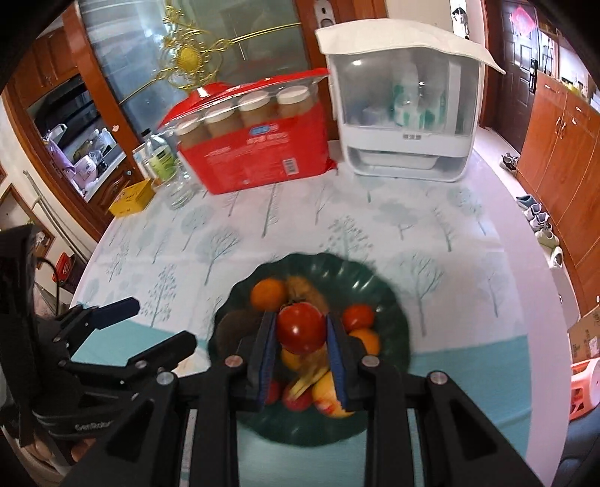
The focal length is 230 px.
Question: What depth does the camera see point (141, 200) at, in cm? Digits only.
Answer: 54.8

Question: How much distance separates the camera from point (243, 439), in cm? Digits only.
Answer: 20.5

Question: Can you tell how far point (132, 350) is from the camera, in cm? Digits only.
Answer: 30.1

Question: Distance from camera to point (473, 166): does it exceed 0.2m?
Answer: yes

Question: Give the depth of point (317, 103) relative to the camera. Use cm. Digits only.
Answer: 33.3

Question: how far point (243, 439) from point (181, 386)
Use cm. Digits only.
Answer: 22.2

